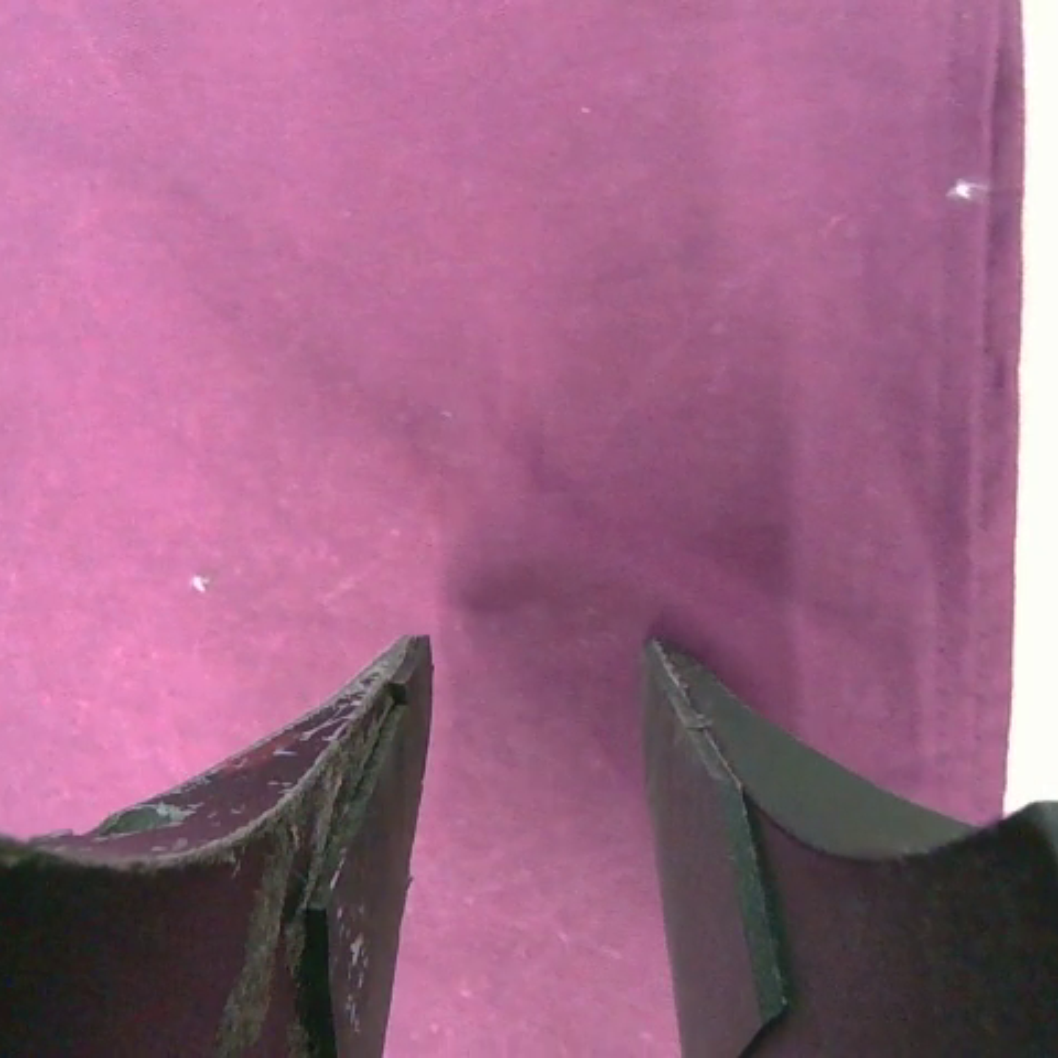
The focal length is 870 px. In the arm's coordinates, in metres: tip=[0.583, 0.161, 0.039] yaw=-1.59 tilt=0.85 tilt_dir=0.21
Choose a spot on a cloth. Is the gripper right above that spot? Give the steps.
Cloth: at (300, 331)
Going straight down, the gripper lands at: (541, 649)
Gap right in the picture ≈ -0.044 m
Gap up in the picture ≈ 0.056 m
Picture right, in the arm's axes = (cos(yaw), sin(yaw)) = (cos(-1.59), sin(-1.59)) = (-0.019, -1.000)
Picture up, in the arm's axes = (-sin(yaw), cos(yaw)) = (1.000, -0.019)
Move = gap right · picture right + gap up · picture up = -0.044 · (-0.019, -1.000) + 0.056 · (1.000, -0.019) = (0.057, 0.043) m
Goal = tip + move = (0.583, 0.161) + (0.057, 0.043) = (0.640, 0.204) m
Length of the move = √(0.057² + 0.043²) = 0.071 m
Lined up (within 0.02 m)? 0.071 ≥ 0.02, so no
